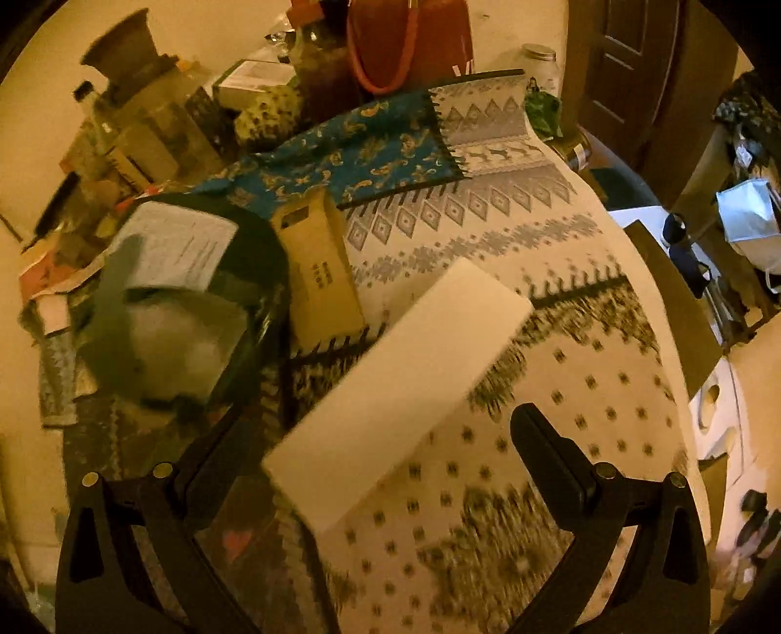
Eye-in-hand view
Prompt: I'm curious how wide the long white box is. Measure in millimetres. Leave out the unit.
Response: 49

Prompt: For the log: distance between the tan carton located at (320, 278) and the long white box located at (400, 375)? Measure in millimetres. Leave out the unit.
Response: 68

